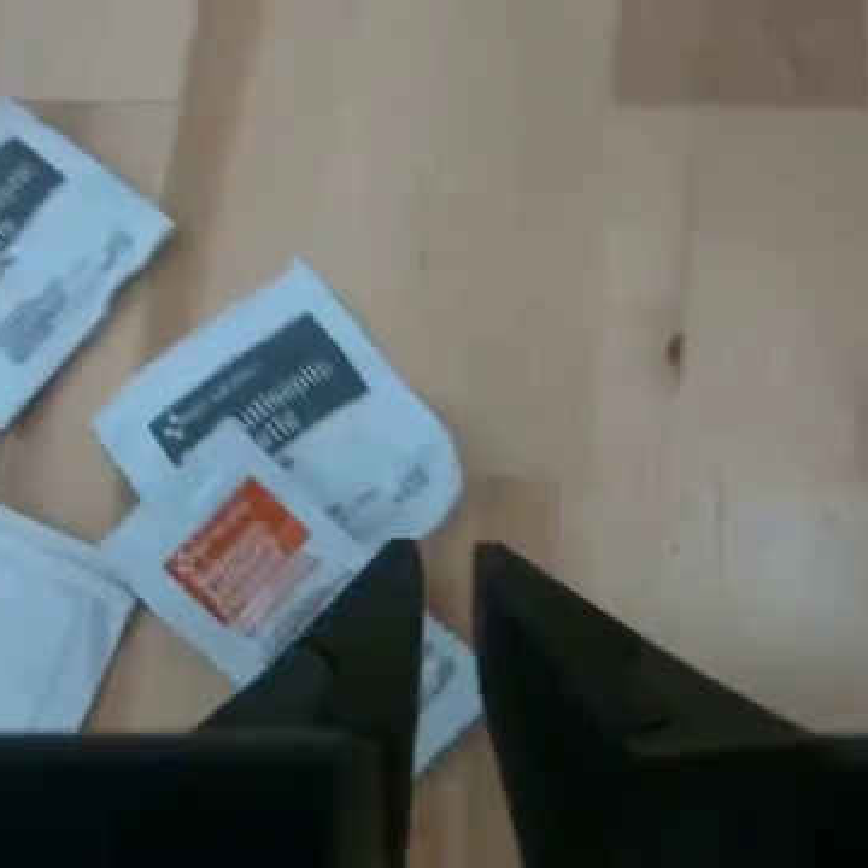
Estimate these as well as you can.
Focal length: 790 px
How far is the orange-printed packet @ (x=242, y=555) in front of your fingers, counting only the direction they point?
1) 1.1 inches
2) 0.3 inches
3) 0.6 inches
1

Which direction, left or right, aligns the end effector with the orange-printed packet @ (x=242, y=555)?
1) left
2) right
1

